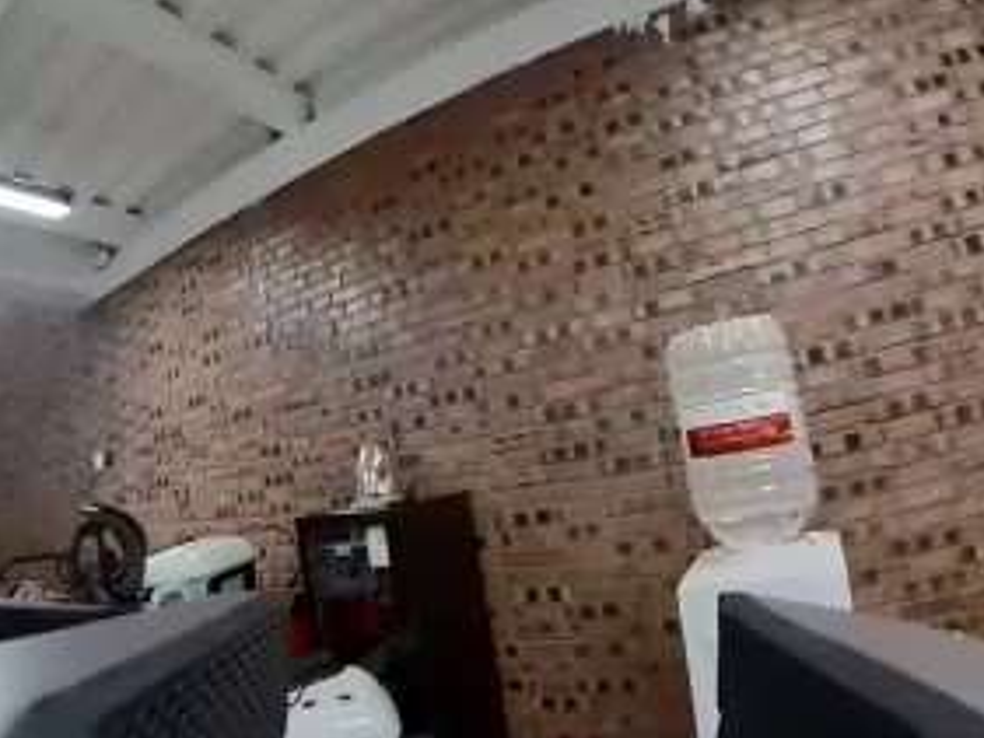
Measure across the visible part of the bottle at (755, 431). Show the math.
Physical size ≈ 22.3 cm
Edge pixels: (684, 445), (805, 422)
Apparent size = √((805 - 684)² + (445 - 422)²) = 123 px
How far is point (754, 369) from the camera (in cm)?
89.1
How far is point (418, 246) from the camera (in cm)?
185.5
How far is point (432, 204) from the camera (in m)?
1.85
